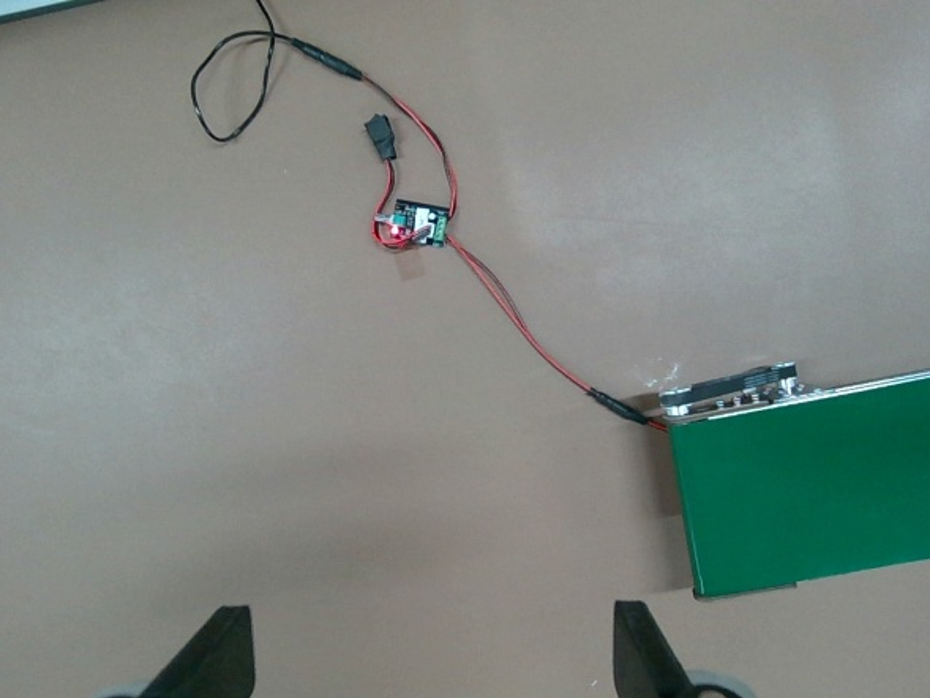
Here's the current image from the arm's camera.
> How far must the fingertips go to be at the small circuit board seen at (412, 217)?
Around 43.6cm.
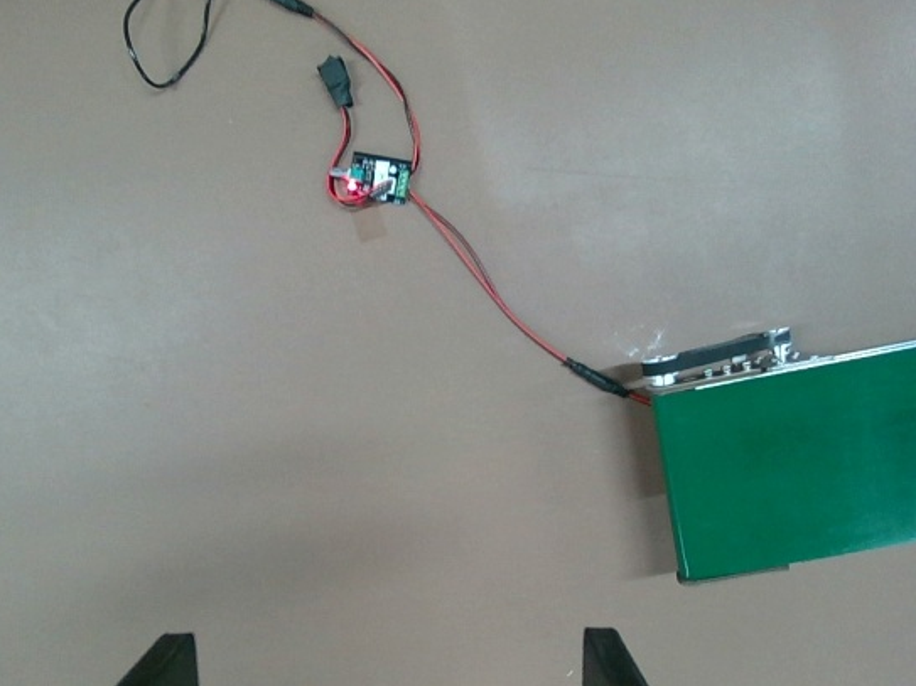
> How far must the fingertips go to be at the small circuit board seen at (375, 176)?
Around 43.8cm.
